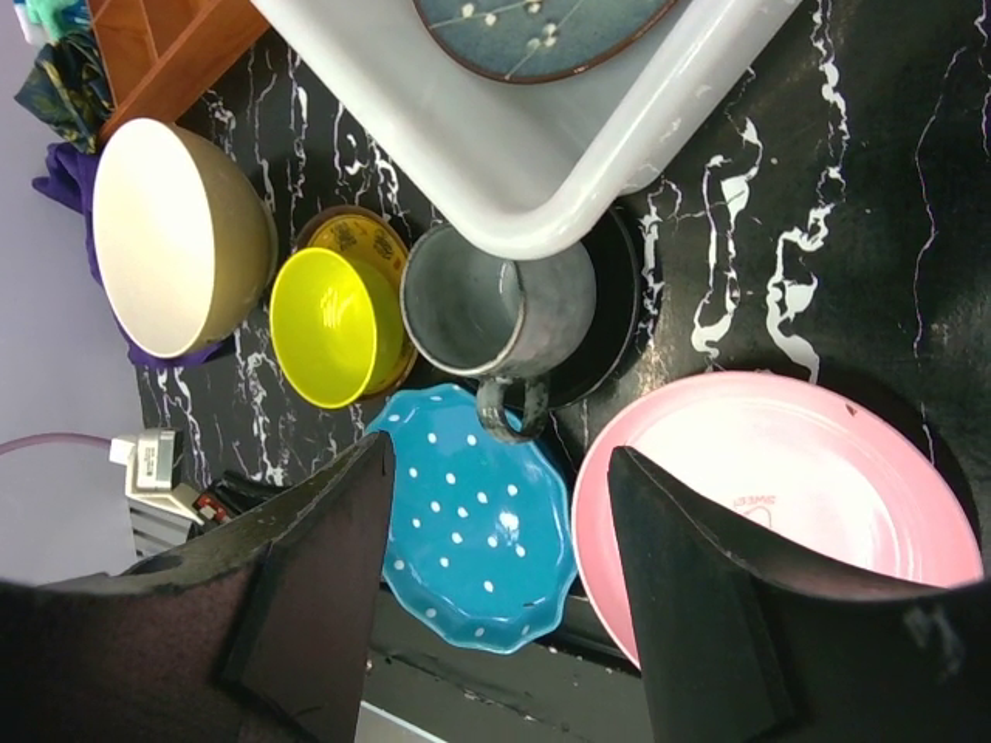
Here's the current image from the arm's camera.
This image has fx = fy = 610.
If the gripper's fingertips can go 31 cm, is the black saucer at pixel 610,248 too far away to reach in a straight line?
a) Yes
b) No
b
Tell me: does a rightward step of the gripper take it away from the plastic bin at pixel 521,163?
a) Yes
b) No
b
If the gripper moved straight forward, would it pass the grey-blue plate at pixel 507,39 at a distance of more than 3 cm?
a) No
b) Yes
a
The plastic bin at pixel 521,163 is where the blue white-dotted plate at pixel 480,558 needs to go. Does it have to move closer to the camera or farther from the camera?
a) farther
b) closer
b
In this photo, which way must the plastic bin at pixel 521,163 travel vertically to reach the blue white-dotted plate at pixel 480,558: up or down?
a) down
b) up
a
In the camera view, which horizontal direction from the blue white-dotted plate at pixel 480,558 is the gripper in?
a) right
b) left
a
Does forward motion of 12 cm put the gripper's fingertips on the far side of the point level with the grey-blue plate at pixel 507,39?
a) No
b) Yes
a
